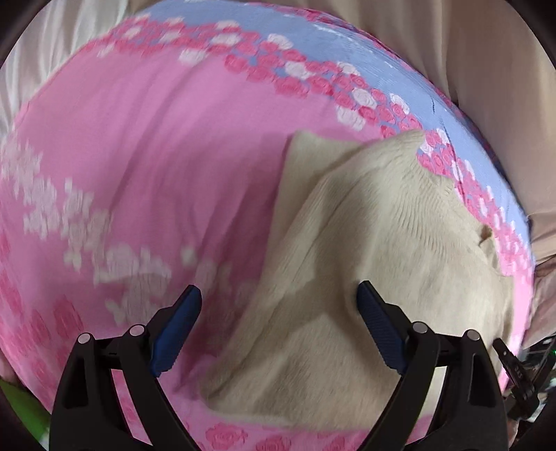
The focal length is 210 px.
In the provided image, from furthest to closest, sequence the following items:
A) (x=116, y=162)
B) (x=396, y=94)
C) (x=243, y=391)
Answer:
(x=396, y=94), (x=116, y=162), (x=243, y=391)

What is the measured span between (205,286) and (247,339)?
39 millimetres

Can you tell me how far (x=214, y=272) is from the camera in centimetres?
12.0

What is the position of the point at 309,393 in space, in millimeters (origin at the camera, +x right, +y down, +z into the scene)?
(18, 91, 93)

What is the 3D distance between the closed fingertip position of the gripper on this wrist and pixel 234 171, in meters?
0.08

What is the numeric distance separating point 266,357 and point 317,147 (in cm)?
14.2

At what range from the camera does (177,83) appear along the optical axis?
13.3cm

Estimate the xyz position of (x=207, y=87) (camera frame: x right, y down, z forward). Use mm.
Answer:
(-58, -118, 140)

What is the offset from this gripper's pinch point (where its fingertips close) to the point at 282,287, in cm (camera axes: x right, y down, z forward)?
(0.3, -0.5, -1.9)

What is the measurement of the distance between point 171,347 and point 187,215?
7.8cm

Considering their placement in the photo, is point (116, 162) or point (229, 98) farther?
point (229, 98)

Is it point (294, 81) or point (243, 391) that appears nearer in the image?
point (243, 391)

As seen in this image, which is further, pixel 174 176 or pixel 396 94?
pixel 396 94

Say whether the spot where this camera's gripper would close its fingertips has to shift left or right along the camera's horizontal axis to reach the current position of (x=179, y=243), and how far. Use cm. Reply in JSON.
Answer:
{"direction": "left", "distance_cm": 5.9}

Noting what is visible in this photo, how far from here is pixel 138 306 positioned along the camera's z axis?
0.10 meters

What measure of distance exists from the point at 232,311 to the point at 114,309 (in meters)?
0.08

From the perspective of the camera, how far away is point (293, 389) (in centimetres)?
9.4

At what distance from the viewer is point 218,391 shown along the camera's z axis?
91mm

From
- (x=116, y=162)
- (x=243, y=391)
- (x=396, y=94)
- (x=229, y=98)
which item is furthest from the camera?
(x=396, y=94)

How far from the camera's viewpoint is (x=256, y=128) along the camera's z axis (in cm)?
14.3

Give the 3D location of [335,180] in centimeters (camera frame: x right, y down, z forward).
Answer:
(3.6, -3.2, 13.0)

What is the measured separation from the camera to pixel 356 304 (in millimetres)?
110

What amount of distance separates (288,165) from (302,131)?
0.04 m

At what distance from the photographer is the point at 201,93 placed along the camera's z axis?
0.453 feet

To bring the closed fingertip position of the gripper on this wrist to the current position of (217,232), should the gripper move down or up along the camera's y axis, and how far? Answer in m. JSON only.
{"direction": "up", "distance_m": 0.034}

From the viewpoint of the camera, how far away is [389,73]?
0.723 feet

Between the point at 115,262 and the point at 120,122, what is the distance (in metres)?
0.11
